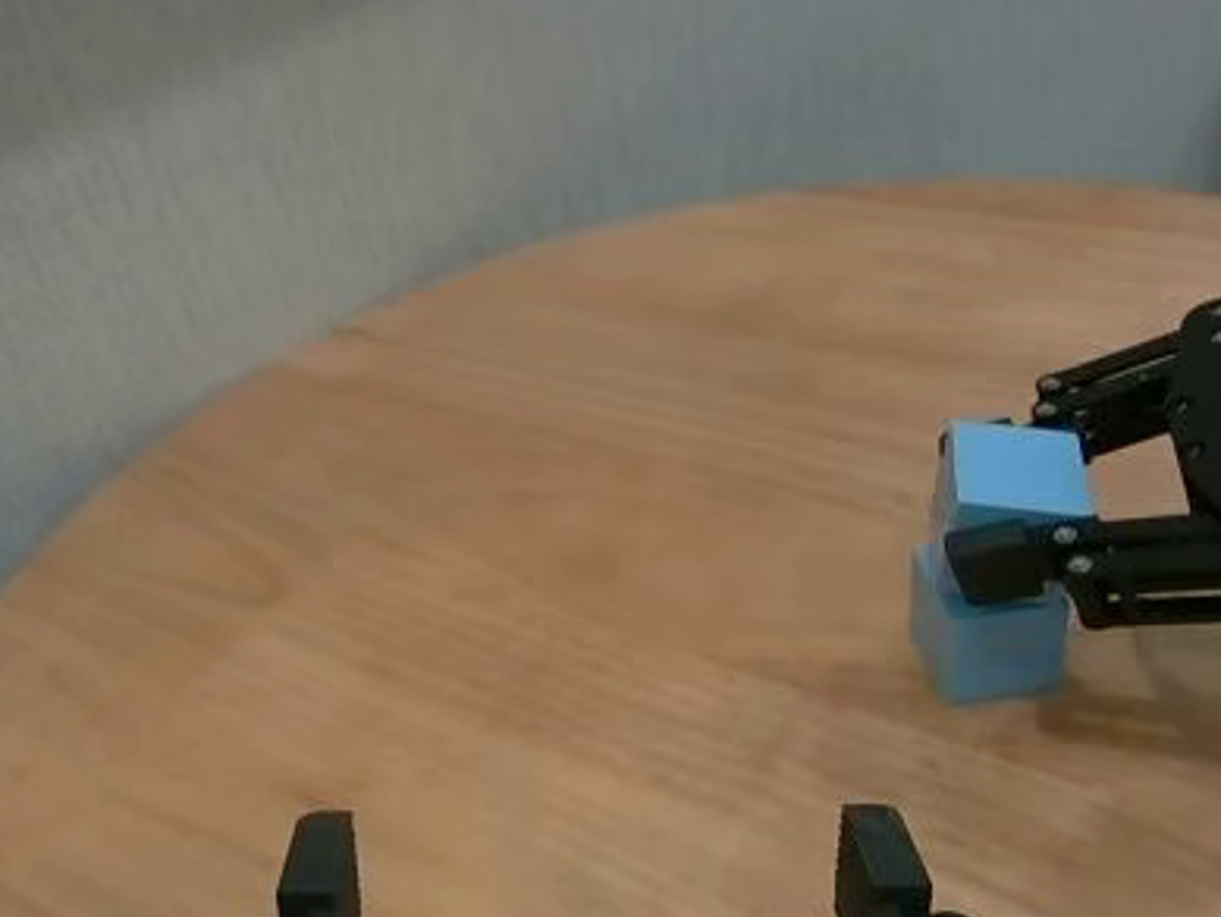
Estimate the camera's range to the light blue block @ (996, 469). (in cm) Return JSON. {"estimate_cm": 29.1}
Measure the width of the light blue block @ (996, 469) from the image. (in cm) Return JSON. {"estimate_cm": 3.4}
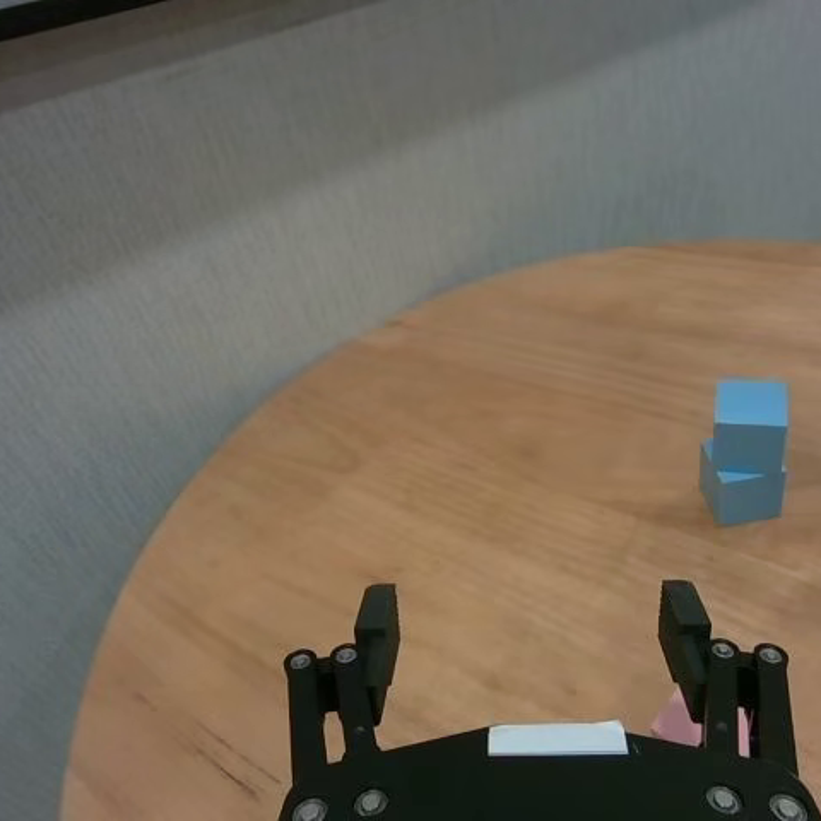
Estimate the camera's range to the light blue block @ (751, 409). (in cm) Return JSON. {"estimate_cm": 29.1}
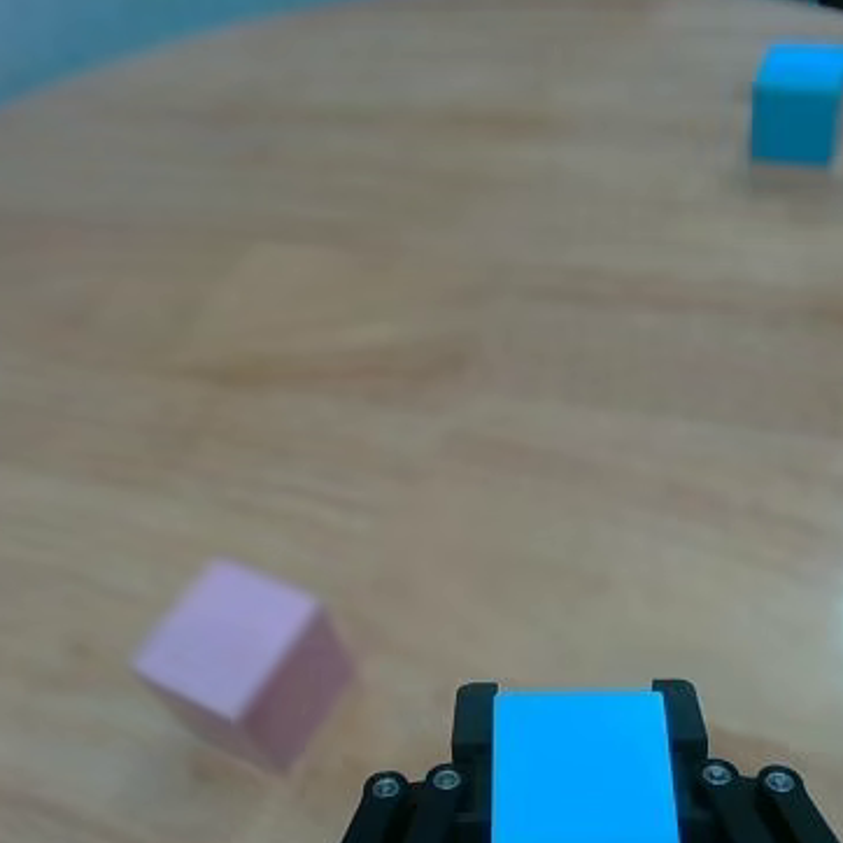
Estimate the camera's range to the pink block @ (245, 657). (in cm) Return JSON. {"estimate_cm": 18.7}
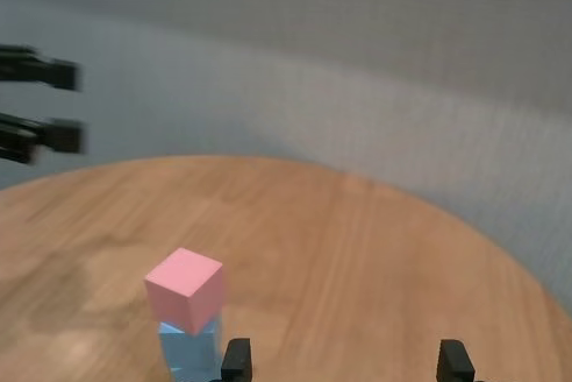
Estimate the camera's range to the pink block @ (187, 292). (in cm) Return JSON. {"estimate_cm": 23.2}
